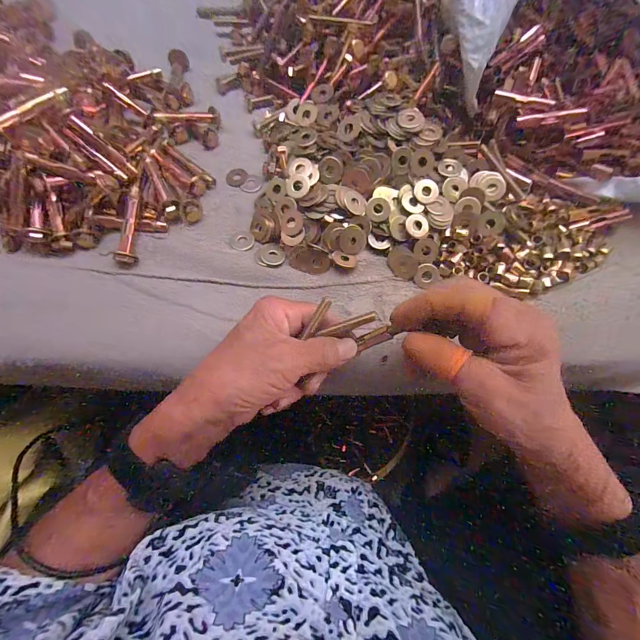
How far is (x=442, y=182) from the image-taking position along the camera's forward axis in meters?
0.279

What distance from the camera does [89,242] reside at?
0.273 meters

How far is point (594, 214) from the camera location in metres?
0.281

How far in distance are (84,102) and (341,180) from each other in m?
0.244

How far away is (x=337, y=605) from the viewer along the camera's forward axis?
199 millimetres

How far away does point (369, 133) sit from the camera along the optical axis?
10.67 inches

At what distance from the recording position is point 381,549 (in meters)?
0.272

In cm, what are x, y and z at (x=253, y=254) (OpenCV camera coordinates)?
(-5.9, -5.8, 28.5)

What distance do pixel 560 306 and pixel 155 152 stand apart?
379mm

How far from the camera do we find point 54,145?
25.1 centimetres

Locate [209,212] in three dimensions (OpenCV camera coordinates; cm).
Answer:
(-10.2, -9.9, 29.7)

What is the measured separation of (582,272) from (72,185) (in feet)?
1.407

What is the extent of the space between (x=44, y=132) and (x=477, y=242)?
0.352m

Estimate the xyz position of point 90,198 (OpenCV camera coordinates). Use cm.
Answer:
(-18.9, -10.0, 26.6)

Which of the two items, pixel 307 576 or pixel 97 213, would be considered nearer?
pixel 307 576

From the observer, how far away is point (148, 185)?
28.7cm

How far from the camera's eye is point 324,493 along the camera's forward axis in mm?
298

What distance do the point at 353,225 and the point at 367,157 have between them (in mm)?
57

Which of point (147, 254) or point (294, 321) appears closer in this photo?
point (294, 321)

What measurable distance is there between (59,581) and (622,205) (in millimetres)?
491
